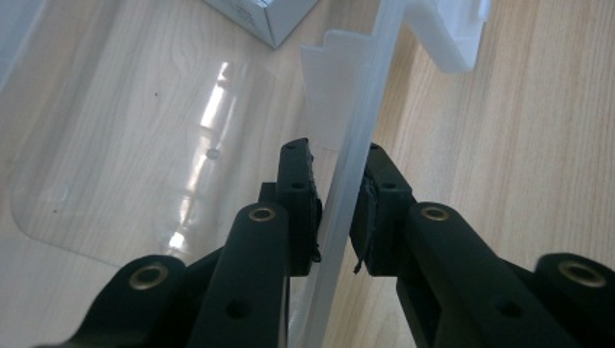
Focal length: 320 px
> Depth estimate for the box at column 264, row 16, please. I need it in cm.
15.9 centimeters
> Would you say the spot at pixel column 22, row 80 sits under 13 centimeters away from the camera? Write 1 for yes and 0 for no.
0
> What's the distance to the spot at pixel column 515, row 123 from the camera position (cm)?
17.0 centimeters
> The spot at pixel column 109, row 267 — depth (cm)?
16.7 centimeters
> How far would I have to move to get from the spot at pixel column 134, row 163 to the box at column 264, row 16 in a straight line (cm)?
10.8 centimeters
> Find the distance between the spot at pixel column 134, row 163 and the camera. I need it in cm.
17.7 centimeters
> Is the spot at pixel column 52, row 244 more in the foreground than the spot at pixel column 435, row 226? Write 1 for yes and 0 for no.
0
